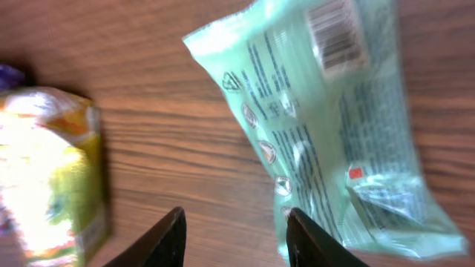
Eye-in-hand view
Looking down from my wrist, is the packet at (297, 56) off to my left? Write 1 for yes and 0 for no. 0
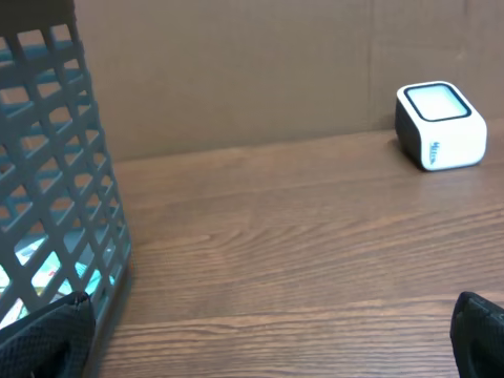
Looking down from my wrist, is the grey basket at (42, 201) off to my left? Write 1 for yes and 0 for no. 1
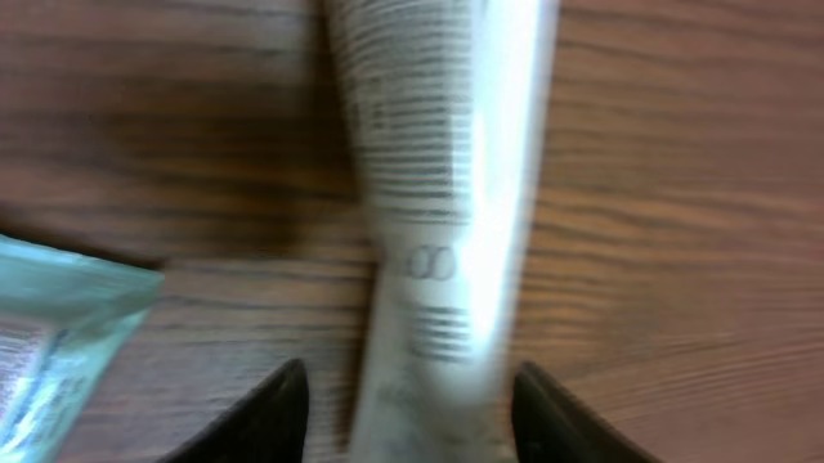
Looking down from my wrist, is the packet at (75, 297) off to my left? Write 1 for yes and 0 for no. 1
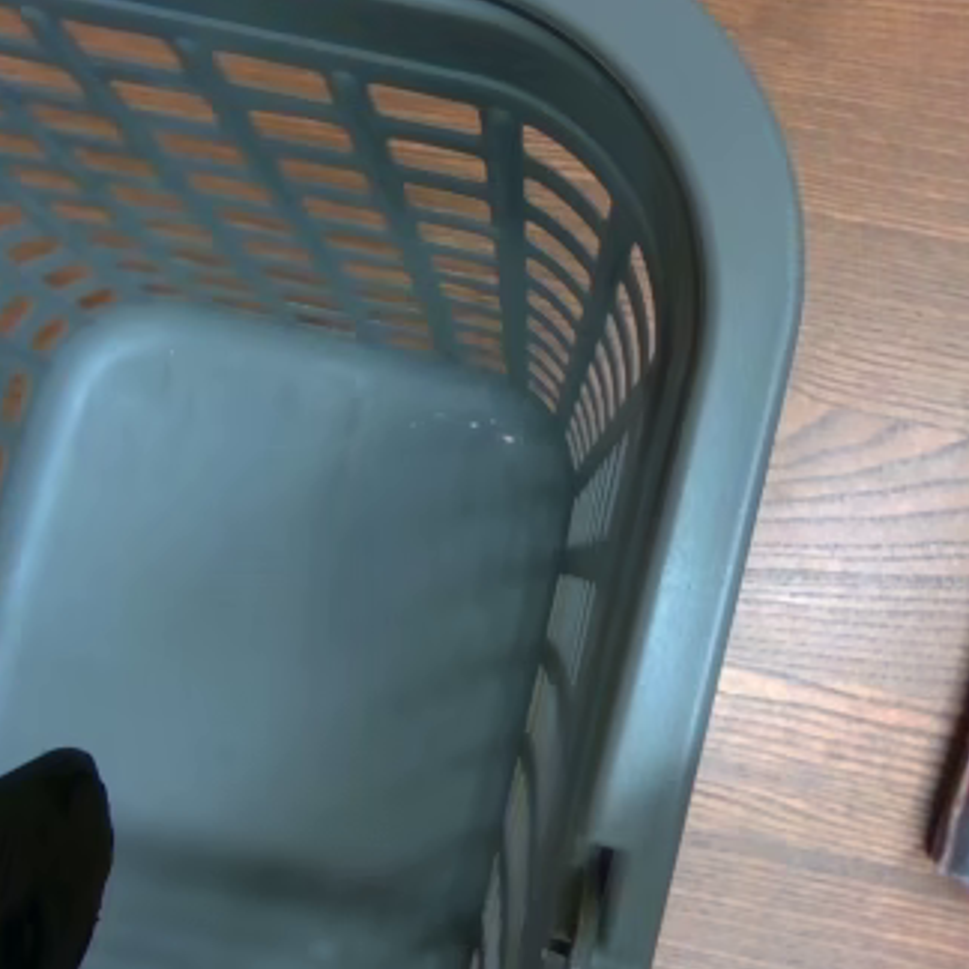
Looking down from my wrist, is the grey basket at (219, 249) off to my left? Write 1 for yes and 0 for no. 1
